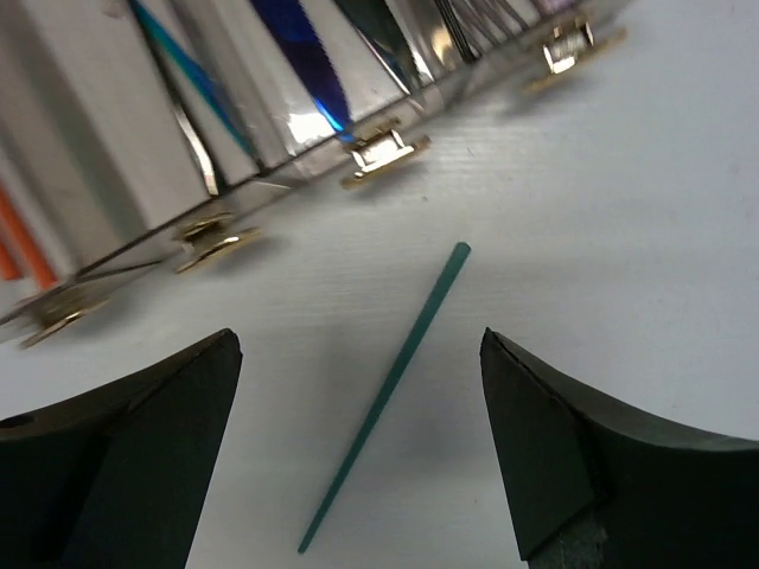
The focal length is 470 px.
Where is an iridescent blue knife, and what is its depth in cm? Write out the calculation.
Position in the image: (286, 18)
Edge pixels: (293, 67), (323, 48)
Apparent size = sqrt((323 - 293)**2 + (67 - 48)**2) = 36 px
True size ~ 1.6 cm
Depth = focal length * true size / apparent size = 470 * 1.6 / 36 = 20.9 cm
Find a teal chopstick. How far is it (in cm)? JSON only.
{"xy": [463, 249], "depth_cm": 22.2}
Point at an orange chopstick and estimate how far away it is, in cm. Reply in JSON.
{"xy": [45, 279], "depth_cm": 22.8}
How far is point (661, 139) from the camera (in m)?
0.209
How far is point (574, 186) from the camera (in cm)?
21.4
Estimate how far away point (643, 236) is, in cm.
21.7
